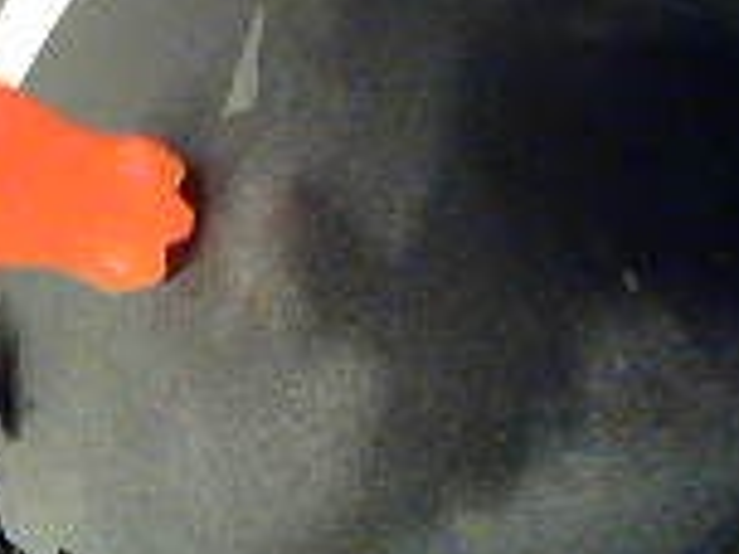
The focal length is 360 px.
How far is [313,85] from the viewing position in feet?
0.446

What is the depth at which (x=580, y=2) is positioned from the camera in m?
0.089

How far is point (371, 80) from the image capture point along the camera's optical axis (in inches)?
4.90

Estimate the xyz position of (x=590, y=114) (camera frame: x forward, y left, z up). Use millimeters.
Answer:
(91, -66, 43)

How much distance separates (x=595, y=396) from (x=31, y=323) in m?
0.397

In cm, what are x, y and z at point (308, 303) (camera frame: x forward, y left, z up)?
(13.2, 2.1, -1.0)

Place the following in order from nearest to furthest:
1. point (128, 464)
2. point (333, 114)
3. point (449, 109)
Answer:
point (449, 109), point (333, 114), point (128, 464)

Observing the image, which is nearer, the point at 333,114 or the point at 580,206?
the point at 580,206

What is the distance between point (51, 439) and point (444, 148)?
34.9 centimetres

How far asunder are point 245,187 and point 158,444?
0.136 meters

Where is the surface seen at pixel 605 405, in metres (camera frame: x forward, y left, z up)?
(0.091, -0.062, -0.038)

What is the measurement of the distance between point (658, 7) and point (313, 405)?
0.175 metres

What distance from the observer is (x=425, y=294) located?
114 mm

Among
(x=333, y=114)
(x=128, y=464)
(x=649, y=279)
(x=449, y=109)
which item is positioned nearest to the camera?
(x=649, y=279)

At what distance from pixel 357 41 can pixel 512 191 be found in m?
0.088

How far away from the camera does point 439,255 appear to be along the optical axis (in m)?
0.112

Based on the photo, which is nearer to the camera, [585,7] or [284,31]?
[585,7]

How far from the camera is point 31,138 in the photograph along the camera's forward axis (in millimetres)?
85

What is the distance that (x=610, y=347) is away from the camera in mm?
91

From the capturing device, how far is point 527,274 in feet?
0.329

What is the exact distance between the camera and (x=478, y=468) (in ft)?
0.344

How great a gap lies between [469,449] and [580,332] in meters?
0.045
